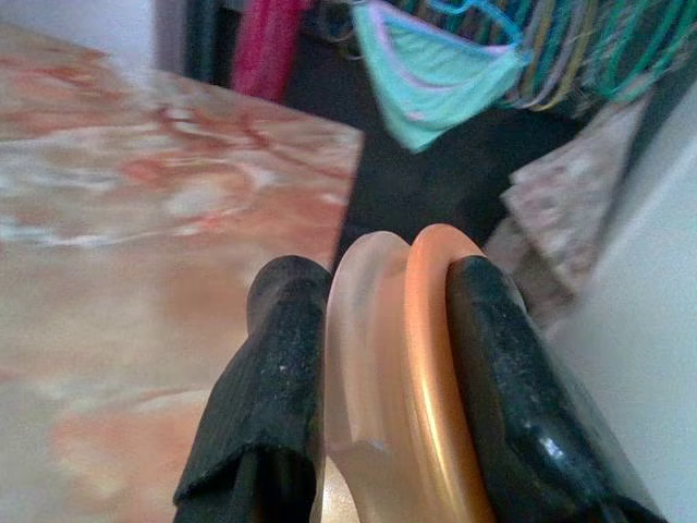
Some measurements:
[INFO] the container at column 404, row 371 z distance from camera (cm): 7
[INFO] nearer item, pixel column 558, row 171 vs pixel column 284, row 321: pixel column 284, row 321
[INFO] pixel column 341, row 142 z distance from camera (cm): 53
[INFO] camera depth of pixel column 174, row 380 (cm): 23
[INFO] pixel column 575, row 209/pixel column 332, row 279 closer to camera: pixel column 332, row 279
